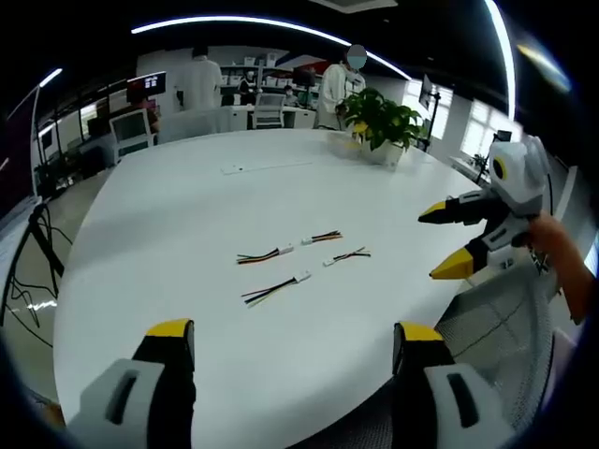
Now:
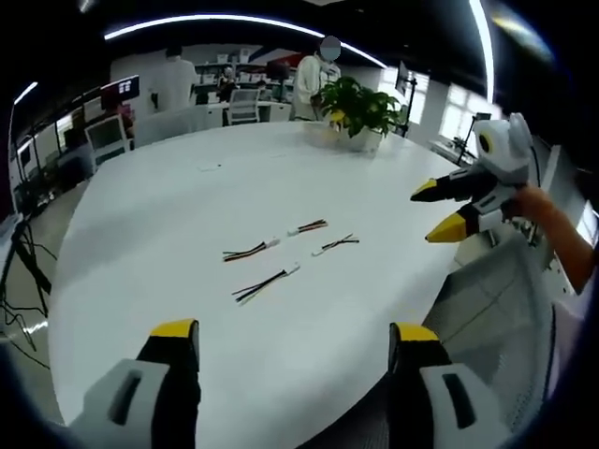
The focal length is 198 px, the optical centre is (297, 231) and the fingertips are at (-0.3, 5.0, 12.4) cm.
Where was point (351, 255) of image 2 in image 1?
[362, 269]
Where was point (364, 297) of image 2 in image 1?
[370, 312]
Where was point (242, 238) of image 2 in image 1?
[256, 242]
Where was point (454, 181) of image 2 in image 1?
[464, 205]
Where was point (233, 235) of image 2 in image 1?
[248, 239]
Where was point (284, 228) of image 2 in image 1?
[298, 237]
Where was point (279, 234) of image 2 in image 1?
[294, 242]
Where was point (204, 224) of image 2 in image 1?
[220, 227]
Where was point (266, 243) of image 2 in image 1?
[279, 250]
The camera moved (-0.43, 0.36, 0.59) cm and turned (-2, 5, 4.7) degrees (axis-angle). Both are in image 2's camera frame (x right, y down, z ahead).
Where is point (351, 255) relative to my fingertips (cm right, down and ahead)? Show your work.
In image 1: (362, 269)
Lens distortion: small
With the camera's turn undone = (362, 269) rotated by (2, -5, -4.7) degrees = (346, 256)
Shift in x = 346 - 351 = -5 px, too small to triangulate
Depth by eye ≈ 30.4 cm
Right of the camera ≈ 8.5 cm
Down from the camera ≈ 3.8 cm
From the fingertips = (right, down, depth) - fingertips = (8.5, 3.8, 30.4) - (-0.3, 5.0, 12.4) = (8.8, -1.2, 18.0) cm
Is that point where the fingertips would close? no
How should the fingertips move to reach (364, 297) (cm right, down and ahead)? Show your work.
In image 1: (370, 312)
Lens distortion: too large to triangulate
Depth by eye ≈ 24.6 cm
Right of the camera ≈ 9.1 cm
Down from the camera ≈ 9.0 cm
From the fingertips = (right, down, depth) - fingertips = (9.1, 9.0, 24.6) - (-0.3, 5.0, 12.4) = (9.4, 4.0, 12.2) cm
Is that point where the fingertips would close? no
